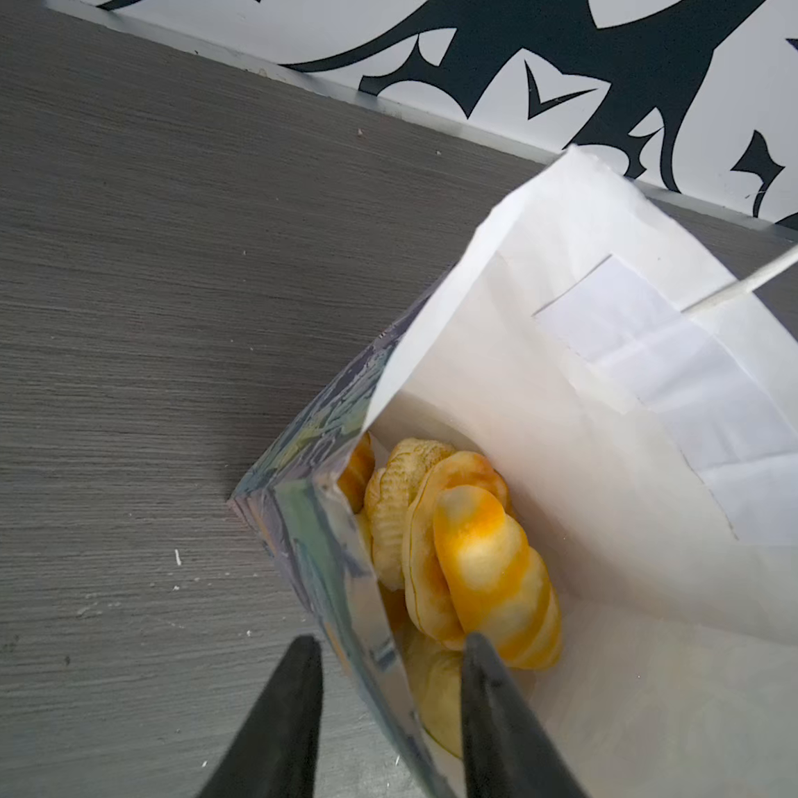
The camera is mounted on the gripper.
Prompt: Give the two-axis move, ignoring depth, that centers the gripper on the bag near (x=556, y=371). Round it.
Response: 7 centimeters to the right / 2 centimeters up

